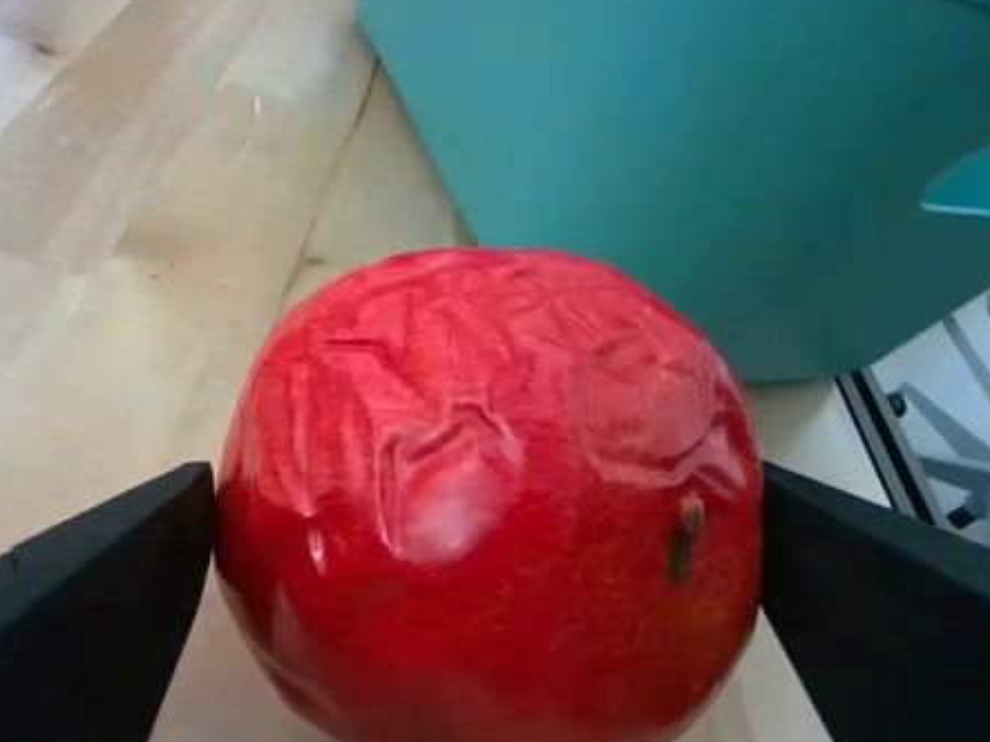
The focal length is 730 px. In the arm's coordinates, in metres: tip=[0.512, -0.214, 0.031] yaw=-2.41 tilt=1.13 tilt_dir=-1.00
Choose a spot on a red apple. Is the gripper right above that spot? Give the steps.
Red apple: pixel (490, 501)
Going straight down, the gripper lands at: (479, 488)
Gap right in the image ~ -0.011 m
Gap up in the image ~ -0.020 m
Image right, in the arm's axes = (cos(yaw), sin(yaw)) = (cos(-2.41), sin(-2.41)) = (-0.744, -0.668)
Image up, in the arm's axes = (-sin(yaw), cos(yaw)) = (0.668, -0.744)
Move = gap right * image right + gap up * image up = -0.011 * (-0.744, -0.668) + (-0.020) * (0.668, -0.744) = (-0.005, 0.022) m
Target = tip + move = (0.512, -0.214) + (-0.005, 0.022) = (0.507, -0.192) m
Distance to move = sqrt((-0.005)**2 + 0.022**2) = 0.023 m
Lined up (within 0.02 m)? 0.023 >= 0.02, so no
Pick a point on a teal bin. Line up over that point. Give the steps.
Teal bin: pixel (743, 135)
Going straight down, the gripper lands at: (479, 488)
Gap right in the image ~ 0.043 m
Gap up in the image ~ 0.066 m
Image right, in the arm's axes = (cos(yaw), sin(yaw)) = (cos(-2.41), sin(-2.41)) = (-0.744, -0.668)
Image up, in the arm's axes = (-sin(yaw), cos(yaw)) = (0.668, -0.744)
Move = gap right * image right + gap up * image up = 0.043 * (-0.744, -0.668) + 0.066 * (0.668, -0.744) = (0.012, -0.078) m
Target = tip + move = (0.512, -0.214) + (0.012, -0.078) = (0.524, -0.292) m
Distance to move = sqrt(0.012**2 + (-0.078)**2) = 0.079 m
Already lined up (within 0.02 m)? 0.079 >= 0.02, so no
